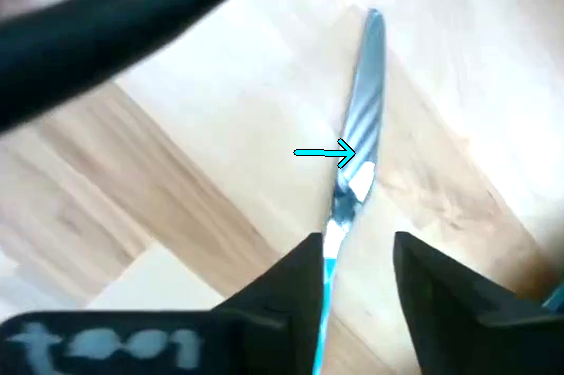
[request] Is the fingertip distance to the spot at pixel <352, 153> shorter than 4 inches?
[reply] Yep.
